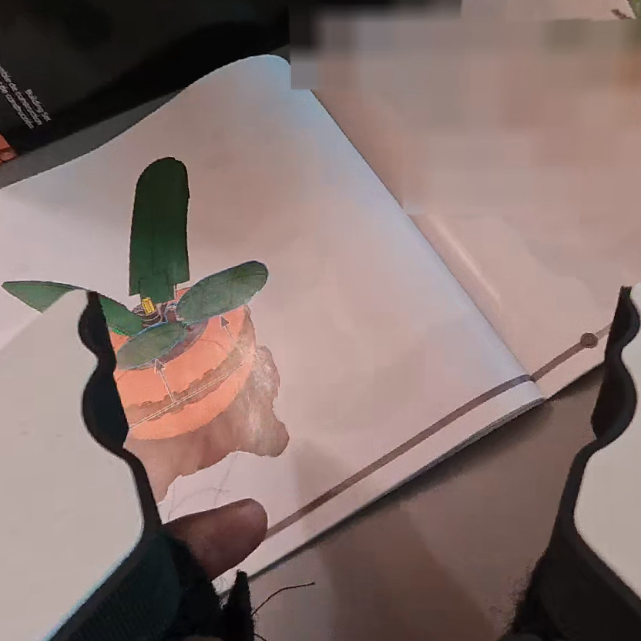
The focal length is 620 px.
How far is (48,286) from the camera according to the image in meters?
0.228

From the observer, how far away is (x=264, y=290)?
0.705ft

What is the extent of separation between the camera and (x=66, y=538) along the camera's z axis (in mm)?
74

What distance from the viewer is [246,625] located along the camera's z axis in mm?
167

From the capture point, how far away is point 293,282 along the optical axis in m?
0.215
